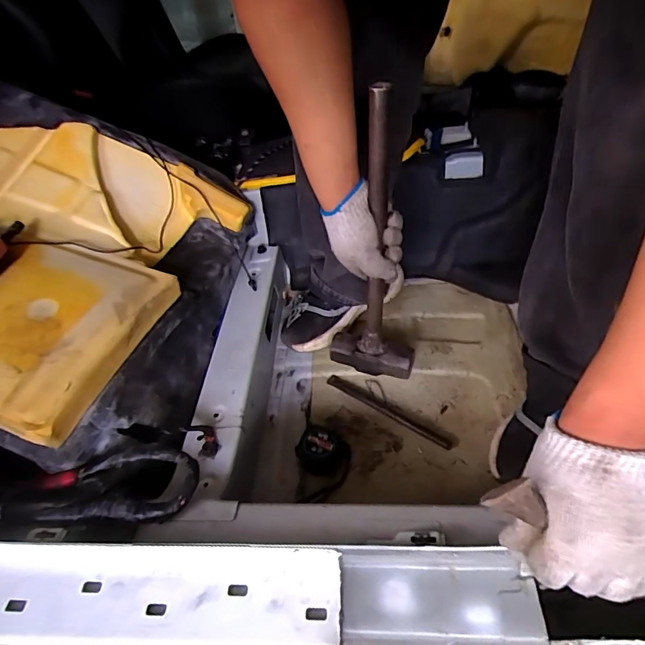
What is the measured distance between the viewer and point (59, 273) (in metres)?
0.598

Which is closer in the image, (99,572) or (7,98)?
(99,572)

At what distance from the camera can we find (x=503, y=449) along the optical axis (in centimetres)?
55.7

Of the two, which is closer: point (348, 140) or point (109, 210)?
point (348, 140)

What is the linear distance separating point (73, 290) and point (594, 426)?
61.4 cm

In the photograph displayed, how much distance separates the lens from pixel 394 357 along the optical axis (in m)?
0.679

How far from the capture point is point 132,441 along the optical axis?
1.835 feet

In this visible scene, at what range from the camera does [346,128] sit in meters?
0.485

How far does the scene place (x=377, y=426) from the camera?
66.9 cm

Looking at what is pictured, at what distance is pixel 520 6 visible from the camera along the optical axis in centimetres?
82.4

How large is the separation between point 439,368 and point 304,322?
0.245 m

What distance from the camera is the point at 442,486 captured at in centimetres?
57.3

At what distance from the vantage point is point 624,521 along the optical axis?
29.3 centimetres

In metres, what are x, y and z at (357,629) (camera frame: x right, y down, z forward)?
(0.032, 0.282, 0.397)

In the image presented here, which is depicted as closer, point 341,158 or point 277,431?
point 341,158

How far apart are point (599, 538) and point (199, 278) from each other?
0.613 meters

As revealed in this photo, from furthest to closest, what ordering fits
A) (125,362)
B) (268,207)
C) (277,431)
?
(268,207)
(277,431)
(125,362)

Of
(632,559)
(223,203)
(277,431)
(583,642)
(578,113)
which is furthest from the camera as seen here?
(223,203)

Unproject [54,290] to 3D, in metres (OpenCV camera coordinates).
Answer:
(-0.356, -0.043, 0.576)

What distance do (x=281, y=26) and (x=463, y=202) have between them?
0.510m

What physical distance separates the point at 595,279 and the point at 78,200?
72.7cm

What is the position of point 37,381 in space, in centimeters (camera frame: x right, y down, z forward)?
(-32.9, 6.8, 50.1)

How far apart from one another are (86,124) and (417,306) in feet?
2.132
